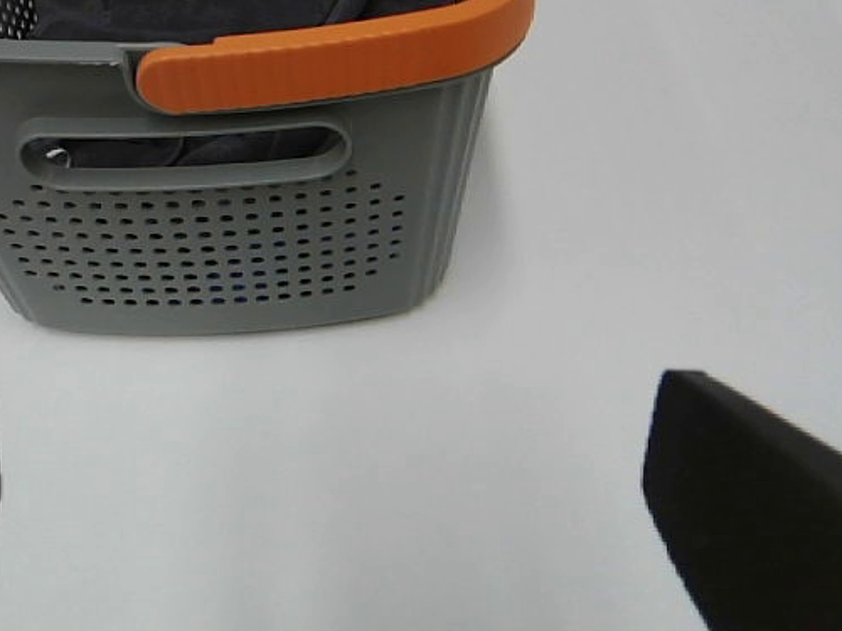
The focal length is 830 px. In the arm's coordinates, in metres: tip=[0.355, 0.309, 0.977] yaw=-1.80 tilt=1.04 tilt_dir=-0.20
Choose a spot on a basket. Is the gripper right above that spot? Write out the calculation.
Basket: pixel (243, 254)
Where the gripper would land: below the picture
Offset right in the picture ≈ -0.039 m
Offset up in the picture ≈ 0.157 m
Picture right, in the arm's axes = (cos(yaw), sin(yaw)) = (cos(-1.80), sin(-1.80)) = (-0.227, -0.974)
Picture up, in the arm's axes = (-sin(yaw), cos(yaw)) = (0.974, -0.227)
Move = offset right × picture right + offset up × picture up = -0.039 × (-0.227, -0.974) + 0.157 × (0.974, -0.227) = (0.162, 0.002) m
New position = tip + move = (0.355, 0.309) + (0.162, 0.002) = (0.517, 0.311) m
Distance to move = √(0.162² + 0.002²) = 0.162 m
Lined up (within 0.02 m)? 0.162 ≥ 0.02, so no
